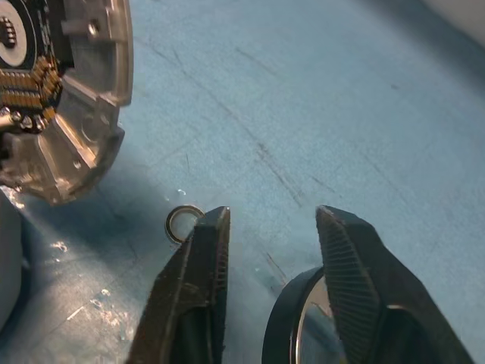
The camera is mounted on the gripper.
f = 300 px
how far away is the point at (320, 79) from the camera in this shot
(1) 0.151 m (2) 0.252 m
(2)
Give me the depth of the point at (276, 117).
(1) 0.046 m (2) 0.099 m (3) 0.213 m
(3)
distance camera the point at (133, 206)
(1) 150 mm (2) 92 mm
(1)
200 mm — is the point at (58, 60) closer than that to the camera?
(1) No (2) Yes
(2)
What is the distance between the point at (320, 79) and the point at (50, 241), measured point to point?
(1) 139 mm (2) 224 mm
(2)
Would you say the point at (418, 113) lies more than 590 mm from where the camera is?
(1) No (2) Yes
(1)
